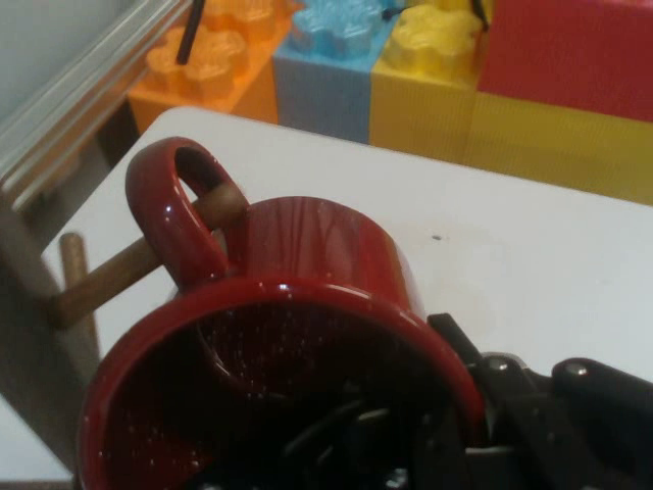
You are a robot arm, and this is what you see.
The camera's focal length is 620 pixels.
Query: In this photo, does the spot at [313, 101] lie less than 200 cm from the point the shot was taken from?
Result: yes
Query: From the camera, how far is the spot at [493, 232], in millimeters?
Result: The spot at [493, 232] sits about 546 mm away.
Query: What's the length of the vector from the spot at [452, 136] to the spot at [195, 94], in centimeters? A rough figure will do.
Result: Around 38 cm, point to point.
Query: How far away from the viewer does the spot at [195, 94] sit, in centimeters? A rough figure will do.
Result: Roughly 84 cm.
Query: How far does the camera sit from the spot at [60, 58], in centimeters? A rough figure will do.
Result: The spot at [60, 58] sits about 81 cm away.
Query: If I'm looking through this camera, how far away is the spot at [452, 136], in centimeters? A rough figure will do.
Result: The camera is 92 cm from the spot at [452, 136].
